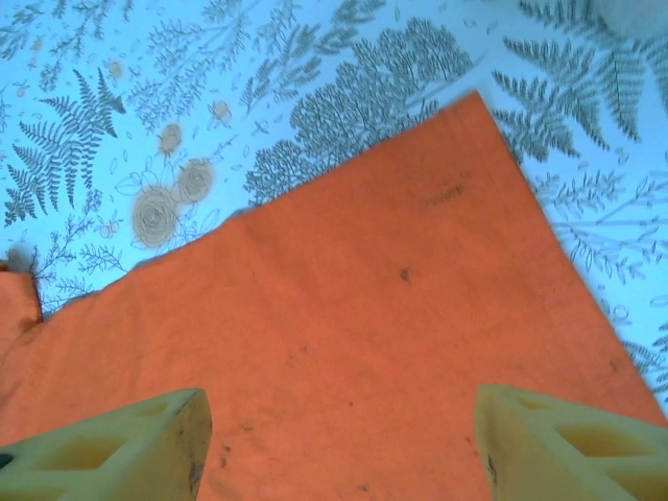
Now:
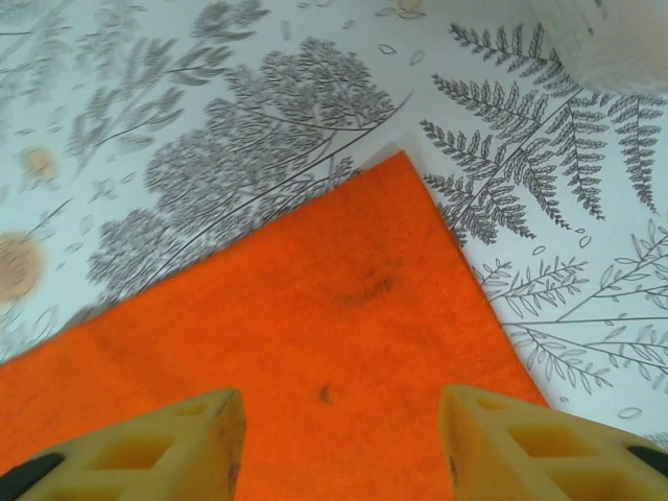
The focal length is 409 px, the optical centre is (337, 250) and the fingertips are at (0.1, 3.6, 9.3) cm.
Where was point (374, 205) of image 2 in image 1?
[452, 133]
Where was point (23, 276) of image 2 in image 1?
[200, 188]
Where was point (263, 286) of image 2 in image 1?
[365, 192]
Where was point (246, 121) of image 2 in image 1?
[363, 77]
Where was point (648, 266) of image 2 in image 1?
out of view
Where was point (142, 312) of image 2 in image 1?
[277, 212]
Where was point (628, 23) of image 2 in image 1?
out of view
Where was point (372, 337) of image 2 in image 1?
[445, 230]
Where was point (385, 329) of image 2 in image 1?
[455, 224]
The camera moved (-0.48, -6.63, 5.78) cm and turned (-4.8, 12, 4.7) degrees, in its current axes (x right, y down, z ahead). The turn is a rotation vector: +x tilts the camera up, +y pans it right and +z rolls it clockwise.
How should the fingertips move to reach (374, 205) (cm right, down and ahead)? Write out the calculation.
In image 1: (452, 133)
Lens distortion: small
Without the rotation = (452, 133) rotated by (4.8, -12, -4.7) degrees = (354, 94)
Parallax in y = 94 - 205 = -111 px
Pixels from centre = 94 - 250 = -156 px
Depth = (focal length * move down - pixels from centre * move ahead) / parallax = (409 * (-6.63) - (-156) * 5.78) / (-111) = (-2711.67 - (-901.68)) / (-111) = -1809.99 / (-111) = 16.3 cm
Right of the camera = (x - centre x) * depth / focal length = (374 - 337) * 16.3 / 409 = 1.5 cm
Down from the camera = (y - centre y) * depth / focal length = (205 - 250) * 16.3 / 409 = -1.8 cm
From the fingertips = (right, down, depth) - fingertips = (1.5, -1.8, 16.3) - (0.1, 3.6, 9.3) = (1.4, -5.4, 7.0) cm
Would the fingertips close on that exact spot? no
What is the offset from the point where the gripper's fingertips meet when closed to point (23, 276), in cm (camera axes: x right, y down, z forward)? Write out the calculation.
In image 1: (200, 188)
Lens distortion: small
Without the rotation = (200, 188) rotated by (4.8, -12, -4.7) degrees = (86, 161)
Parallax in y = 161 - 276 = -115 px
Pixels from centre = 161 - 250 = -89 px
Depth = (focal length * move down - pixels from centre * move ahead) / parallax = (409 * (-6.63) - (-89) * 5.78) / (-115) = (-2711.67 - (-514.42)) / (-115) = -2197.25 / (-115) = 19.1 cm
Right of the camera ≈ -14.9 cm
Down from the camera ≈ 1.2 cm
From the fingertips = (right, down, depth) - fingertips = (-14.9, 1.2, 19.1) - (0.1, 3.6, 9.3) = (-15.0, -2.4, 9.8) cm
Would the fingertips close on that exact spot? no
